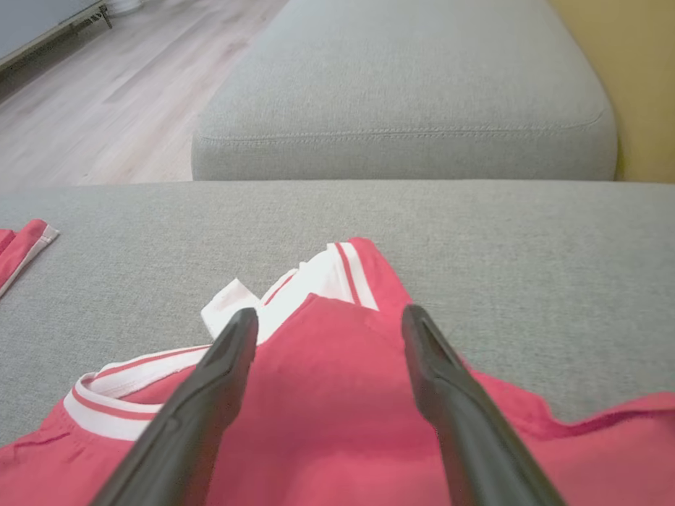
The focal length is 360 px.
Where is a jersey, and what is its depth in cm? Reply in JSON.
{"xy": [328, 454], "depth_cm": 12.9}
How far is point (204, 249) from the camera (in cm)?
26.9
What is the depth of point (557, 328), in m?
0.18
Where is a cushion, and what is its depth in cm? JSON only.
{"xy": [383, 89], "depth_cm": 43.4}
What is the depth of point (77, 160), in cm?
121.4
